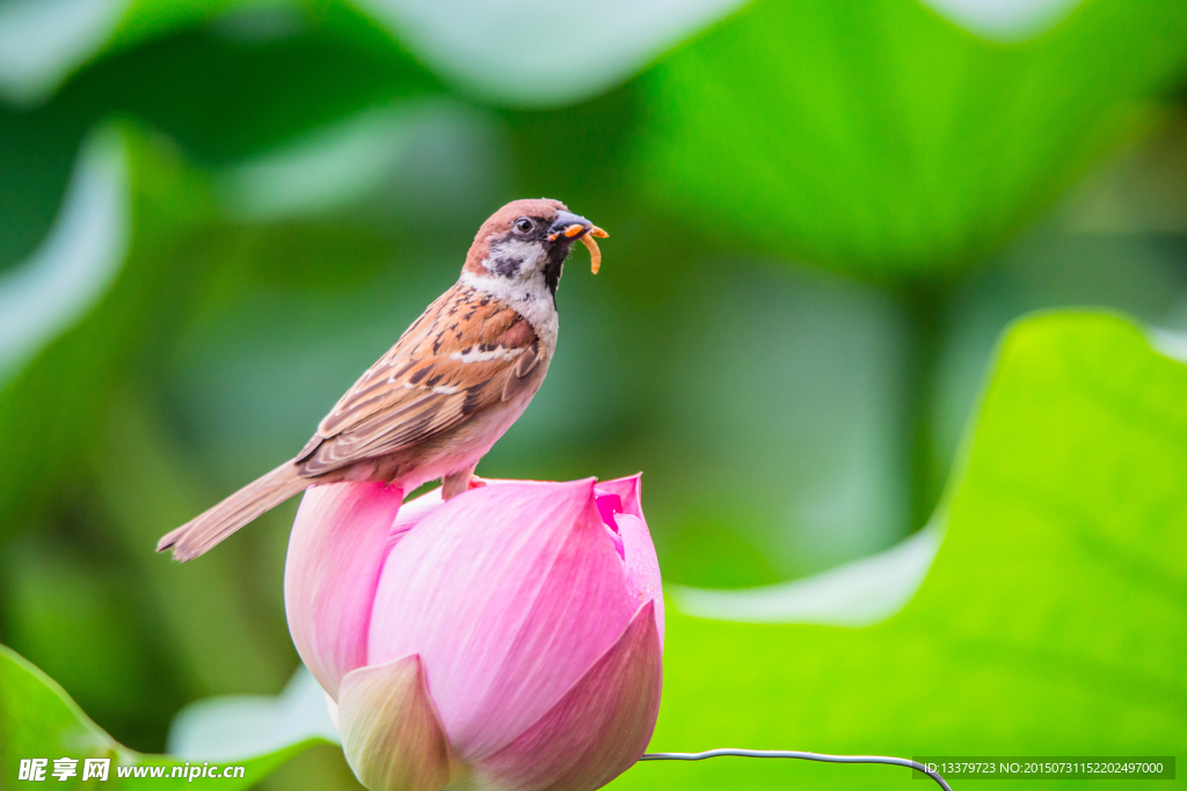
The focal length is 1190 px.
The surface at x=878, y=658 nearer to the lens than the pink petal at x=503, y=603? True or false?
false

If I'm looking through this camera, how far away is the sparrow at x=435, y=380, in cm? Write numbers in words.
thirty centimetres

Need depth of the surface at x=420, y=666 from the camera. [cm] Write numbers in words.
twenty-five centimetres

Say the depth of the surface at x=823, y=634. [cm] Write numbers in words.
thirty-seven centimetres

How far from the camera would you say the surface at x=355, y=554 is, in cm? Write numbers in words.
twenty-six centimetres

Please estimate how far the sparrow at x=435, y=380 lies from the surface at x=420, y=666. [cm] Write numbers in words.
eight centimetres

